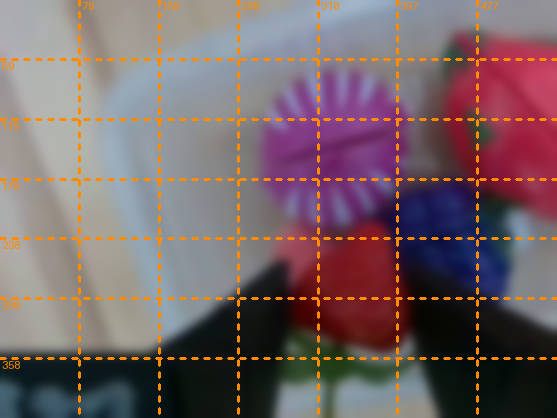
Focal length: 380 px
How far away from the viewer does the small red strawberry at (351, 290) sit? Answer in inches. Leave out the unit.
3.4
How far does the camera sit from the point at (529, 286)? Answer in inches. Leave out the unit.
6.1
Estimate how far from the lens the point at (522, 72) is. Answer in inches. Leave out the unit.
4.0
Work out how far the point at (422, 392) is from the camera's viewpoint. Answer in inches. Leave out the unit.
6.8
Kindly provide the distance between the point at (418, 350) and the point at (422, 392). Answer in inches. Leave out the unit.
4.1
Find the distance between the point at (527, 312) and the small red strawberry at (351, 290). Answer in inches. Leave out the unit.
4.8
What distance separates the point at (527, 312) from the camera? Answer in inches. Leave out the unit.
6.2
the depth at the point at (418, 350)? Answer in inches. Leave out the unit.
3.5
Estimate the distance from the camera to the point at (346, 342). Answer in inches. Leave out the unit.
3.3
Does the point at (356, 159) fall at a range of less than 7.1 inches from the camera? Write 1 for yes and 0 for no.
1
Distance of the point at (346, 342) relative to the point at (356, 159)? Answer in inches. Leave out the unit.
2.3
